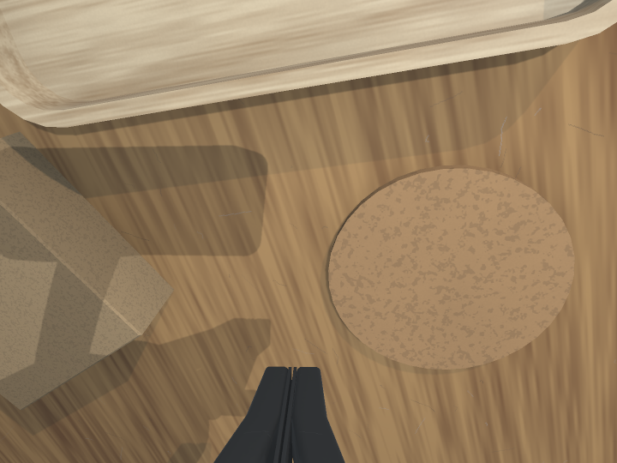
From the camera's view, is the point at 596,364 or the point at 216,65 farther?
the point at 596,364

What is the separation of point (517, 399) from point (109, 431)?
0.235m

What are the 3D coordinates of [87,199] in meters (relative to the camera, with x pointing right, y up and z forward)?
(-0.098, 0.014, 0.193)

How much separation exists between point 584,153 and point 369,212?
80 mm

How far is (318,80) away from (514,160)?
0.080 metres

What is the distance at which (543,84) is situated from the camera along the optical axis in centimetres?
14.9

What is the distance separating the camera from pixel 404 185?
16.7cm

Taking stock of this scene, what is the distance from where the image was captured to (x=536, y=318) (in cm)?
18.6

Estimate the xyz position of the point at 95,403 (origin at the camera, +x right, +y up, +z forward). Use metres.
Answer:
(-0.126, -0.102, 0.256)

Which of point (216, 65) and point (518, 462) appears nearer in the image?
point (216, 65)

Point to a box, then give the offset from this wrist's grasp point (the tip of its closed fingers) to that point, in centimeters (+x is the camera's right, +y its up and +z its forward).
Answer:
[62, 279], offset (-9.2, 2.9, 3.9)

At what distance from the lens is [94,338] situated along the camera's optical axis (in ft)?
0.602

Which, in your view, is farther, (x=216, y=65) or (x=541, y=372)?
(x=541, y=372)

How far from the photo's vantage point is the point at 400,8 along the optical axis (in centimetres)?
14.1

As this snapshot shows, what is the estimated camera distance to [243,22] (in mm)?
149

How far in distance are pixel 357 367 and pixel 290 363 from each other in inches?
1.34

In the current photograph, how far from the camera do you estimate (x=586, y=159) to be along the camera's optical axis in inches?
6.21

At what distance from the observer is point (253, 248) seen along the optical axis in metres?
0.193

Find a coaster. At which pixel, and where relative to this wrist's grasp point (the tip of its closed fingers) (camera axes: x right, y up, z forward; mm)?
(451,267), offset (64, 32, 48)
